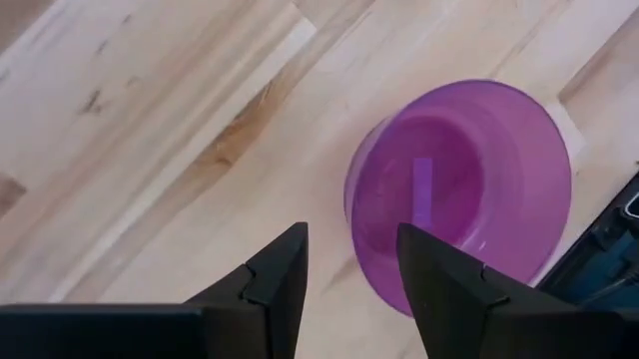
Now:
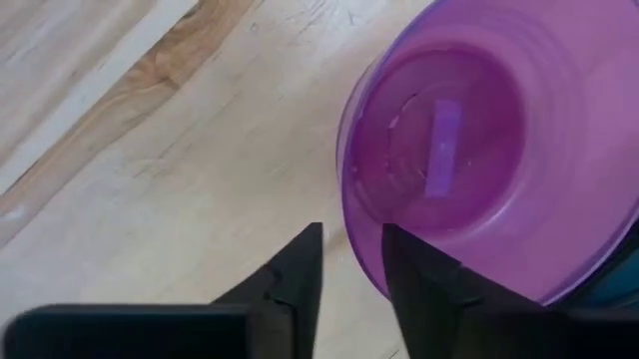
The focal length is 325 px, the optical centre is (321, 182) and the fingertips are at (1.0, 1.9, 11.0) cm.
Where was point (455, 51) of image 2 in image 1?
[429, 122]
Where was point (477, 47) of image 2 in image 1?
[443, 119]
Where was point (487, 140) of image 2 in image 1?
[454, 184]
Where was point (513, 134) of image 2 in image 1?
[472, 178]
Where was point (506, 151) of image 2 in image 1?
[470, 192]
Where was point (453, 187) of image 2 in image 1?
[433, 221]
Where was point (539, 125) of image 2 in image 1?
[489, 171]
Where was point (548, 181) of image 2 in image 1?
[501, 214]
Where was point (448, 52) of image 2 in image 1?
[424, 123]
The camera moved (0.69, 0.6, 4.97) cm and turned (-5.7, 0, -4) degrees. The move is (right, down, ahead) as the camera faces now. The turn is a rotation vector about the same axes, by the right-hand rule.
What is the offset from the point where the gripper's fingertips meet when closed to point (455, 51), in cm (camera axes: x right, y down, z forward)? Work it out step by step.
Same point in image 1: (429, 122)
Lens distortion: small
With the camera's turn undone = (429, 122) rotated by (5.7, 0, 4) degrees = (437, 96)
Parallax in y = 96 − 51 = 45 px
Pixels from centre = 96 − 182 = -86 px
Depth = (focal length × move down − pixels from centre × move ahead) ÷ parallax = (325 × 0.6 − (-86) × 4.97) ÷ 45 = (195 − (-427.42)) ÷ 45 = 622.42 ÷ 45 = 13.8 cm
Right of the camera ≈ 5.8 cm
Down from the camera ≈ -5.7 cm
Offset = (right, down, depth) − fingertips = (5.8, -5.7, 13.8) − (1.0, 1.9, 11.0) = (4.8, -7.6, 2.8) cm
Would closing now pinch that exact spot? no
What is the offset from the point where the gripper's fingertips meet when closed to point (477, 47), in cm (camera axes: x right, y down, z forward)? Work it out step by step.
Same point in image 1: (443, 119)
Lens distortion: small
With the camera's turn undone = (443, 119) rotated by (5.7, 0, 4) degrees = (451, 94)
Parallax in y = 94 − 47 = 47 px
Pixels from centre = 94 − 182 = -88 px
Depth = (focal length × move down − pixels from centre × move ahead) ÷ parallax = (325 × 0.6 − (-88) × 4.97) ÷ 47 = (195 − (-437.36)) ÷ 47 = 632.36 ÷ 47 = 13.5 cm
Right of the camera ≈ 6.5 cm
Down from the camera ≈ -5.7 cm
Offset = (right, down, depth) − fingertips = (6.5, -5.7, 13.5) − (1.0, 1.9, 11.0) = (5.5, -7.6, 2.5) cm
Would closing now pinch that exact spot? no
